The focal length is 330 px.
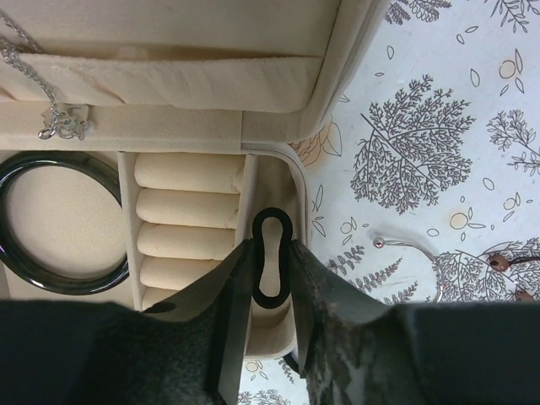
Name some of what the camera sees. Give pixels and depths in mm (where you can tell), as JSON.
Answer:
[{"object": "black ring", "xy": [272, 213]}, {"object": "thin silver hoop", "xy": [413, 249]}, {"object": "floral table cover", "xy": [472, 126], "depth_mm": 151}, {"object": "necklace", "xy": [59, 122]}, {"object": "small pink earring", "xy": [502, 263], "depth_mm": 168}]

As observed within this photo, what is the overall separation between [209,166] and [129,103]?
0.125ft

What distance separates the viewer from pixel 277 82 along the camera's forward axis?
0.105 m

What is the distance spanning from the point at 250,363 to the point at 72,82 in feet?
0.562

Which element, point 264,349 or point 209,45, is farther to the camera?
point 264,349

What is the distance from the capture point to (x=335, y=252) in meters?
0.173

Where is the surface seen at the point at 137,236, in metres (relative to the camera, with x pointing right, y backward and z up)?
(-0.060, -0.146, -0.013)

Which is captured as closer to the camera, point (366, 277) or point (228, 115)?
point (228, 115)

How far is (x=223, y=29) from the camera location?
0.091 m

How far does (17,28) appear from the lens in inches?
3.65

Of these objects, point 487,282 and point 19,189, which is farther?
point 487,282

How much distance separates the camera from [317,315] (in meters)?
0.074

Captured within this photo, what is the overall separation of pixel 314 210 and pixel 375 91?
6.2 cm

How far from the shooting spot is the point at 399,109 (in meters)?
0.149

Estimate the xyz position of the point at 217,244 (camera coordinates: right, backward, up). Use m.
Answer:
(-0.025, -0.146, -0.017)

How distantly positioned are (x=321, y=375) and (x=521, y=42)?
6.27 inches

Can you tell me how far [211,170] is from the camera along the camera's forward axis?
137 mm

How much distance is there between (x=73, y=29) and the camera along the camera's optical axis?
9.2 centimetres
